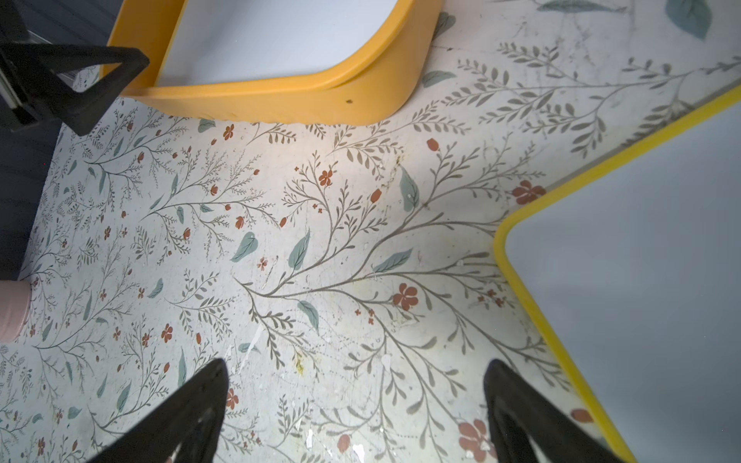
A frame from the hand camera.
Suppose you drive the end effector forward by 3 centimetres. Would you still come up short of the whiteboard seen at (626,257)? Yes
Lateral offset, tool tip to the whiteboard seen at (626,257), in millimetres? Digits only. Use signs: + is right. +128
